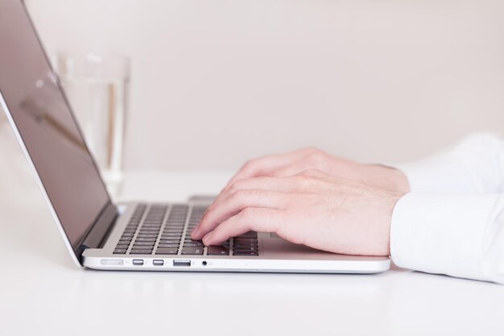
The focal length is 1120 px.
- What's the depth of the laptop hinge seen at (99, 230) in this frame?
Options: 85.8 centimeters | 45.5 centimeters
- 85.8 centimeters
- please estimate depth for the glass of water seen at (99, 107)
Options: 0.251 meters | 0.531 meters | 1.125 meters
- 1.125 meters
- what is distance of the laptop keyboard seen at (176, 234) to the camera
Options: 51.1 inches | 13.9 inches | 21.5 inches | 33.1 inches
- 33.1 inches
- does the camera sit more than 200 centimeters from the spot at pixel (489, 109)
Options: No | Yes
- No
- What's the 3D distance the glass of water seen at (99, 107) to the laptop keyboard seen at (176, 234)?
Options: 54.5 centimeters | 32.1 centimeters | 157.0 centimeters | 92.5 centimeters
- 32.1 centimeters
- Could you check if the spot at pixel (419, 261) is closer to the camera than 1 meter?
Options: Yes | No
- Yes
